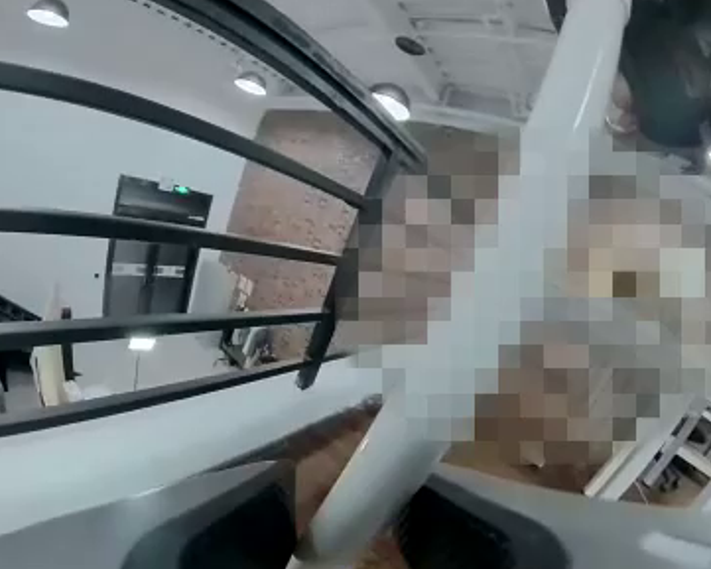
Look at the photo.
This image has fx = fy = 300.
Checking: how far is pixel (213,463) from my camera right now?
65 cm
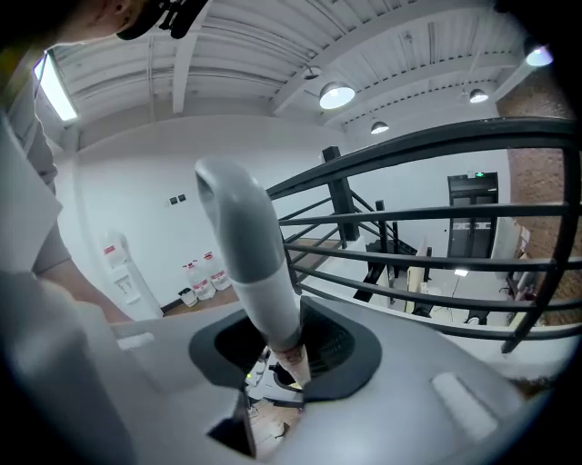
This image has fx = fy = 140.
Checking: how far is pixel (307,128) from my camera right now?
315 cm
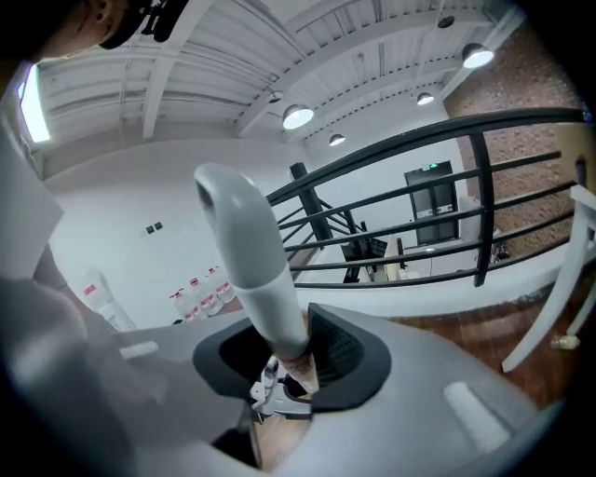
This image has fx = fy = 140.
Checking: how far is pixel (372,252) from my camera right now?
479 cm
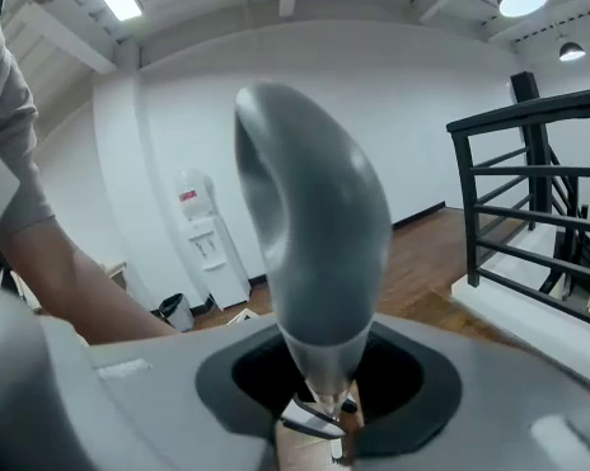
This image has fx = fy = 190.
Checking: how far is pixel (455,182) from my camera right now?
204 cm
